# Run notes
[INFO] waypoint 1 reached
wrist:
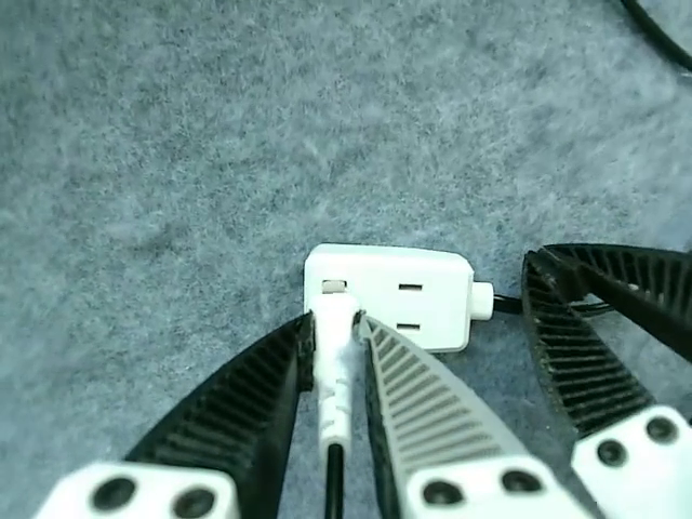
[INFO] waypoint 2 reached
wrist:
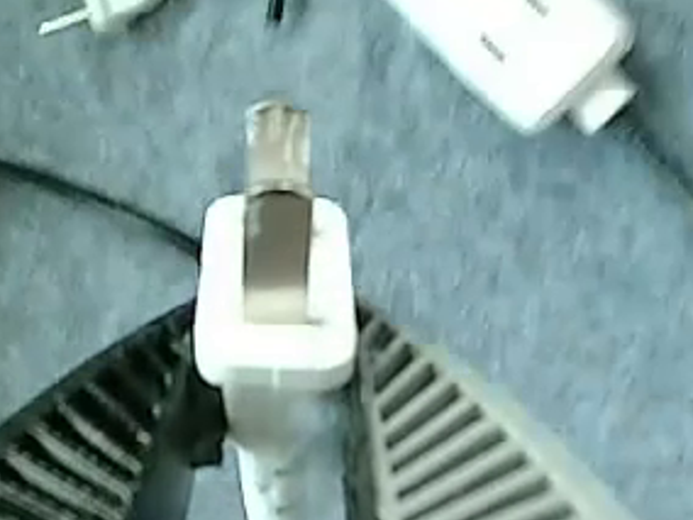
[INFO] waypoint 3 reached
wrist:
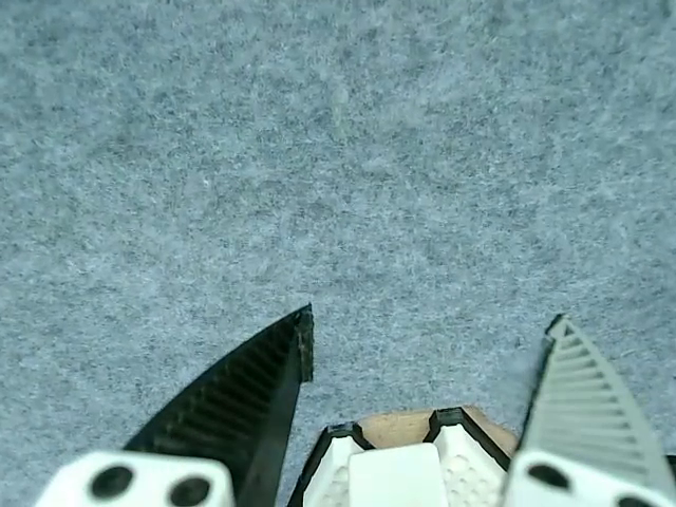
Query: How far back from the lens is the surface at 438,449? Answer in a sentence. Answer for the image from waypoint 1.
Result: From the lens, the surface at 438,449 is about 8.4 cm away.
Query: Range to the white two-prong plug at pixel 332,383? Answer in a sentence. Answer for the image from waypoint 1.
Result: The white two-prong plug at pixel 332,383 lies at roughly 11.9 cm from the camera.
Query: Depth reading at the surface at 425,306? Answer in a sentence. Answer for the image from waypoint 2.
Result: The surface at 425,306 lies at roughly 25.5 cm from the camera.
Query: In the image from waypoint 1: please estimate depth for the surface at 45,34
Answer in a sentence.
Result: The distance from the camera to the surface at 45,34 is 11.3 cm.
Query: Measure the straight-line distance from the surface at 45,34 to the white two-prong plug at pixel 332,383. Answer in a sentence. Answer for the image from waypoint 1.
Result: Between the surface at 45,34 and the white two-prong plug at pixel 332,383, the distance is 10.6 cm.
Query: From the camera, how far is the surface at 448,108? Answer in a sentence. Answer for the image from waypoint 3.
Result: Measured from the camera, the surface at 448,108 is 16.5 cm away.
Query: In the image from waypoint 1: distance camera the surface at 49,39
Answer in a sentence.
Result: The surface at 49,39 has a depth from the camera of 11.4 cm.
